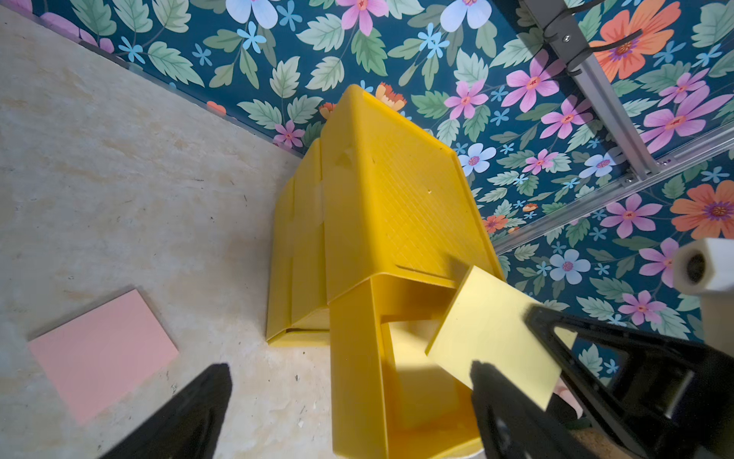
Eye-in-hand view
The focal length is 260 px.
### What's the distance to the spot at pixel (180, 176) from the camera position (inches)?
13.9 in.

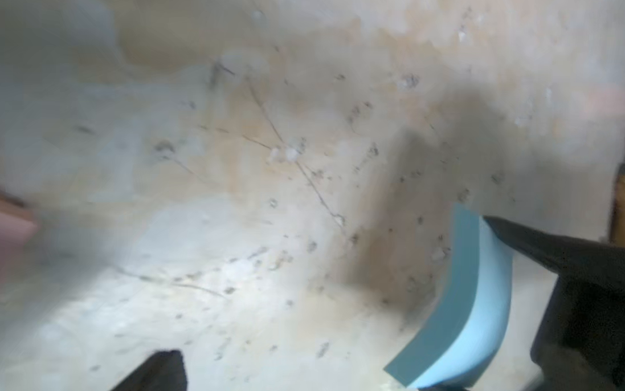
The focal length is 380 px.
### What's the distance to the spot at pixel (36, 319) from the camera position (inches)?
4.8 in.

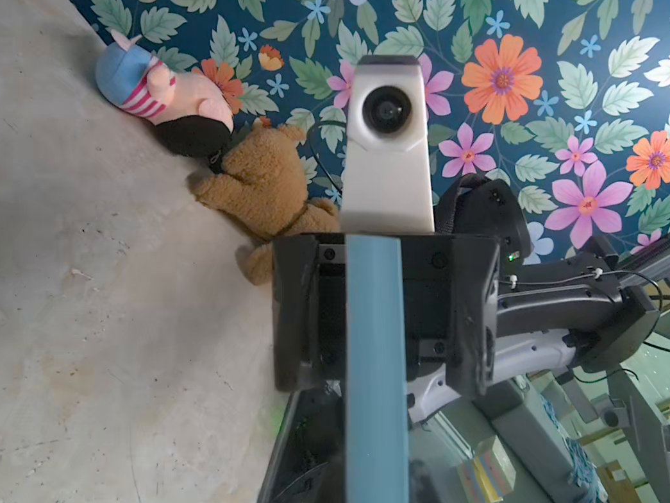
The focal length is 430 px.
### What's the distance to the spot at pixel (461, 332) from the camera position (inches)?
5.9 in.

